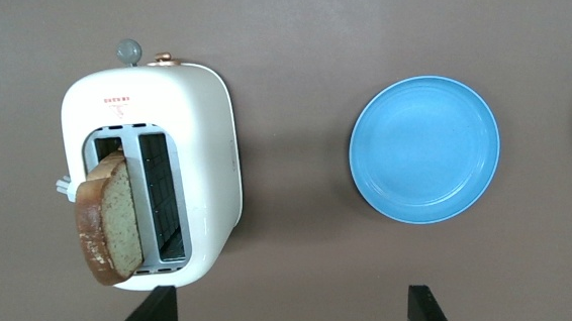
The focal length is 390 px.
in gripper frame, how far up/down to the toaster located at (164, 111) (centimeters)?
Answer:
7.6cm up.
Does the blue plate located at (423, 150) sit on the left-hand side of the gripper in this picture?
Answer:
No.
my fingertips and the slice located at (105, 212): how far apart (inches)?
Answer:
9.0in.
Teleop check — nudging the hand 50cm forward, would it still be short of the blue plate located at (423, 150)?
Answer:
No.
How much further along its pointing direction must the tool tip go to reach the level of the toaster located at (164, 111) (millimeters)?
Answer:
199mm.
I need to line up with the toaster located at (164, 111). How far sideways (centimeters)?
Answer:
13.1cm left.
